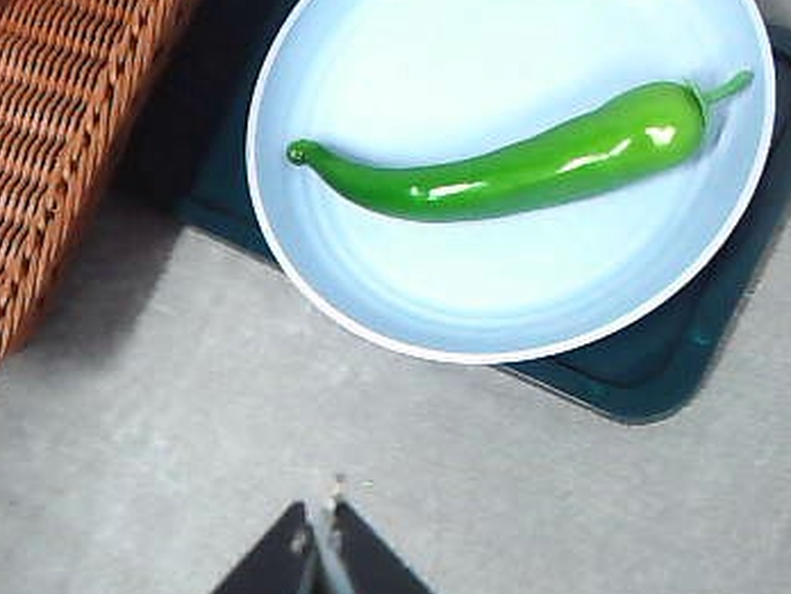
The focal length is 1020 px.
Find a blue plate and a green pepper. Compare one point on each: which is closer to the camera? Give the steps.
Blue plate: pixel (505, 5), depth ≈ 42.4 cm
Green pepper: pixel (646, 130), depth ≈ 36.2 cm
Comparison: 36.2 < 42.4
Answer: green pepper
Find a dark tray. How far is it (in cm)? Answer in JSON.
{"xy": [635, 374], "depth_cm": 37.4}
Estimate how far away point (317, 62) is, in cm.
43.2
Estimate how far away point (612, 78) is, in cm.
40.3
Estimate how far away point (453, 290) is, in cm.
39.9
